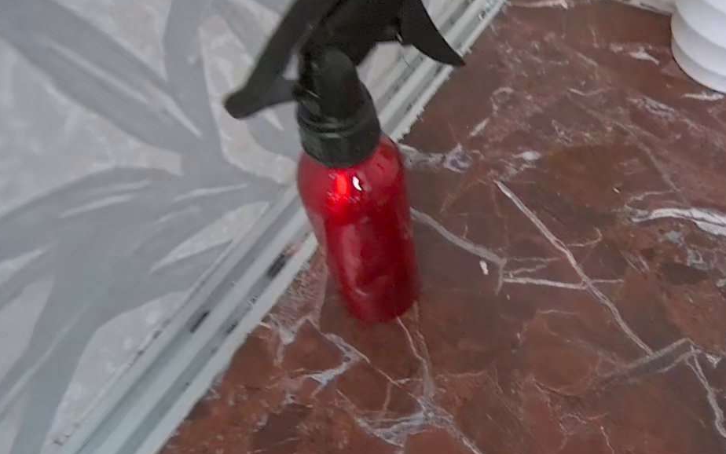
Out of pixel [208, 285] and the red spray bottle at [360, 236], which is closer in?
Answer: The red spray bottle at [360, 236].
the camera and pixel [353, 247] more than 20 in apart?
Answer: No.
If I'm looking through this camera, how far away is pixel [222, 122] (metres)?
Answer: Approximately 0.361 m.
